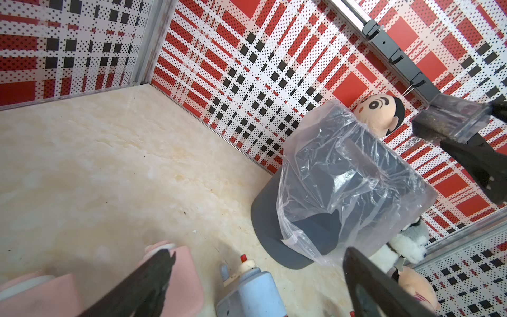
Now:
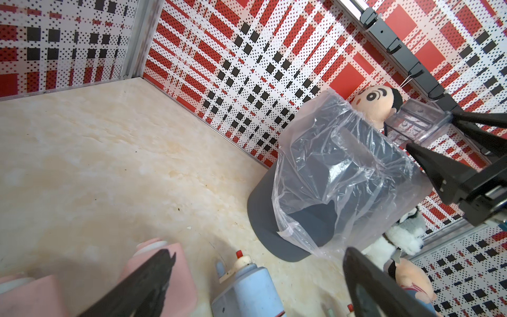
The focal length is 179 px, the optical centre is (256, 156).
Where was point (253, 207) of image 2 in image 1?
[257, 213]
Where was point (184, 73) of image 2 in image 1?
[191, 80]
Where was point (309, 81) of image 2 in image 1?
[312, 89]
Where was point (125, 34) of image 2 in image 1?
[136, 43]
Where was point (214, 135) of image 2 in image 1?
[218, 140]
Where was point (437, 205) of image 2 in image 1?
[440, 213]
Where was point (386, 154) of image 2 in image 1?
[390, 166]
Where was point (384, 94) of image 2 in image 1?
[386, 103]
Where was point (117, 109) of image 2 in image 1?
[127, 115]
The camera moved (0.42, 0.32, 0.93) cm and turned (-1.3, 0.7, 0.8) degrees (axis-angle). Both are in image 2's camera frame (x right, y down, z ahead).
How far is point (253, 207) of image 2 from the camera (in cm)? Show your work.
In image 1: (257, 213)
Lens distortion: small
Without the rotation = (257, 213) rotated by (1.3, -0.7, -0.8) degrees = (256, 209)
Parallax in x = 256 - 253 = 3 px, too small to triangulate
Depth by eye ≈ 39.6 cm
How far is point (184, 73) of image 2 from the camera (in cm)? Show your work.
In image 1: (191, 80)
Lens distortion: small
Without the rotation = (191, 80) rotated by (1.3, -0.7, -0.8) degrees = (187, 76)
Parallax in x = 187 - 184 = 3 px, too small to triangulate
Depth by eye ≈ 55.0 cm
